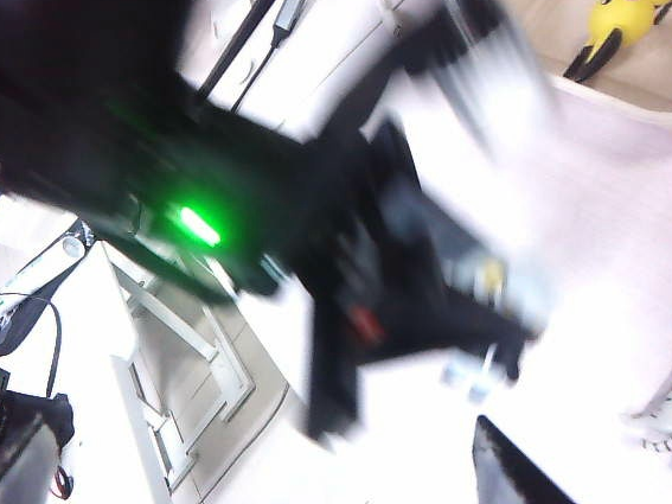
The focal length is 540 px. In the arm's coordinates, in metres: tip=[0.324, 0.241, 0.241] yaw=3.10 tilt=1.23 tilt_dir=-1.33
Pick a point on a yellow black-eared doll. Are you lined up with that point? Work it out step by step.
Yellow black-eared doll: at (618, 16)
Spot straight below the gripper: below the picture
Gap right in the picture ≈ 0.079 m
Gap up in the picture ≈ 0.224 m
Picture right, in the arm's axes = (cos(yaw), sin(yaw)) = (cos(3.10), sin(3.10)) = (-0.999, 0.042)
Picture up, in the arm's axes = (-sin(yaw), cos(yaw)) = (-0.042, -0.999)
Move = gap right × picture right + gap up × picture up = 0.079 × (-0.999, 0.042) + 0.224 × (-0.042, -0.999) = (-0.088, -0.220) m
Target = tip + move = (0.324, 0.241) + (-0.088, -0.220) = (0.236, 0.021) m
Distance to move = √((-0.088)² + (-0.220)²) = 0.237 m
Lined up (within 0.02 m)? 0.237 ≥ 0.02, so no
